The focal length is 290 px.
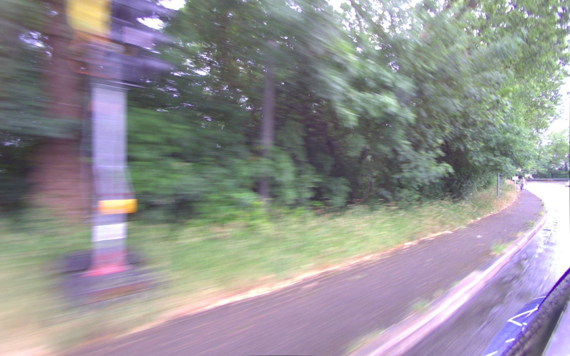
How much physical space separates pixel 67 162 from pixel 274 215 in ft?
12.8

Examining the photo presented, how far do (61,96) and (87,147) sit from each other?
806 mm

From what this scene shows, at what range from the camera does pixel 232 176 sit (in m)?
5.56

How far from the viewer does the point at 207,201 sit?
491cm

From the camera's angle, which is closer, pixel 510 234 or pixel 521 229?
pixel 510 234

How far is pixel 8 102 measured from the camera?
12.4 ft

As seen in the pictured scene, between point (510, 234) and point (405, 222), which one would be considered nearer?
point (405, 222)

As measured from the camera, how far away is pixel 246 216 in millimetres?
5534

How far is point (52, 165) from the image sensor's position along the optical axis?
415 cm

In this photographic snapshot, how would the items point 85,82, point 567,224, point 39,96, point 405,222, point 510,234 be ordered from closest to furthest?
point 39,96
point 85,82
point 405,222
point 510,234
point 567,224

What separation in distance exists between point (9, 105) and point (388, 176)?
9645mm

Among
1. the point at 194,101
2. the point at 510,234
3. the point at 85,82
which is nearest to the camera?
the point at 85,82

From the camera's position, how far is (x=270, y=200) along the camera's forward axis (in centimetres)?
669

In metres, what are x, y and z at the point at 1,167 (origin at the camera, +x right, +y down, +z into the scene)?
(-5.61, -0.14, 5.92)

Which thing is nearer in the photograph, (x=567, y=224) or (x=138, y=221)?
(x=138, y=221)

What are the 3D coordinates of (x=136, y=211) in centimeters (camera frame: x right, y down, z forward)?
(-241, 59, 492)

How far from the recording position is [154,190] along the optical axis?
15.1 feet

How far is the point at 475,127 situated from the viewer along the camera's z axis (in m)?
10.8

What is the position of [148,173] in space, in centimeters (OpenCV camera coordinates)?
(-205, -2, 454)

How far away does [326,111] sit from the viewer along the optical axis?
7142mm

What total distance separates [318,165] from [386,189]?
269 centimetres

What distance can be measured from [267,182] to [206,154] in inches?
58.7

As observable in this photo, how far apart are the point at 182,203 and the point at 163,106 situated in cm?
181
